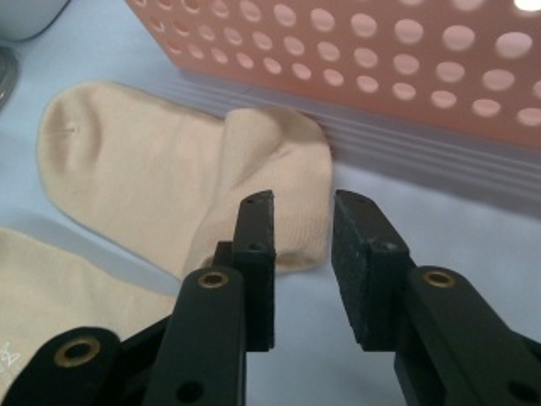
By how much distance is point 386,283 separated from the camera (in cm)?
7.3

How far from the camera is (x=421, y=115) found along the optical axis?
15.5 cm

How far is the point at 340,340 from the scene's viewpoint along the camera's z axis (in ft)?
0.457

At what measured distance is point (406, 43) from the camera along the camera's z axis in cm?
12.2

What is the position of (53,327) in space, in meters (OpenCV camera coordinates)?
(-0.103, 0.059, 0.173)

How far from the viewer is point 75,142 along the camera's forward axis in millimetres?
216

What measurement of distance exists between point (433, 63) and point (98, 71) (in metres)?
0.204

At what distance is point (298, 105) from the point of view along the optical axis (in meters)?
0.185

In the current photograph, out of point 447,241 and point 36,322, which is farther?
point 36,322

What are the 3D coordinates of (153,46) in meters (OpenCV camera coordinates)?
(-0.074, -0.099, 0.232)

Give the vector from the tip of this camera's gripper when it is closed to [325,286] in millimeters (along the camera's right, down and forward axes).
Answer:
(12, 25, 36)

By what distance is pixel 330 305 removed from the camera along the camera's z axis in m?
0.145

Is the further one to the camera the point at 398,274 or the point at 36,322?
the point at 36,322

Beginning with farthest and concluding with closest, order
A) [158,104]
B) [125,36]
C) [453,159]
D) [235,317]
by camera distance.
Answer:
1. [125,36]
2. [158,104]
3. [453,159]
4. [235,317]

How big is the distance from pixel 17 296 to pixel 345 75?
192 mm

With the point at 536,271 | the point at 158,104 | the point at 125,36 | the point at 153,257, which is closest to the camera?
the point at 536,271

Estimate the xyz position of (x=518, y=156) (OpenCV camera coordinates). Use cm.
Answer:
(10.0, -1.9, 14.7)

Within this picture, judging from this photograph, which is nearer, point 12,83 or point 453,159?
point 453,159

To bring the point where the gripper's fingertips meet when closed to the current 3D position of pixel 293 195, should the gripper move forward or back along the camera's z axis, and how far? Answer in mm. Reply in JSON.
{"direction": "forward", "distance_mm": 49}

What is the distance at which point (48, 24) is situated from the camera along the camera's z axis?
0.879ft

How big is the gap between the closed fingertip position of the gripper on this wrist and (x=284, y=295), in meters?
0.049

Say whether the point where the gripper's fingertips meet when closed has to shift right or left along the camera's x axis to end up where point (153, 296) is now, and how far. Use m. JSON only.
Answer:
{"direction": "left", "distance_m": 0.059}

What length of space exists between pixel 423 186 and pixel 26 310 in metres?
0.197

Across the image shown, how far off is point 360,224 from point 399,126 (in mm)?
100

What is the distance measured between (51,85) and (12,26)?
0.059m

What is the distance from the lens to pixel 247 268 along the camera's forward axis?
2.92 inches

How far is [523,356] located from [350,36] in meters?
0.114
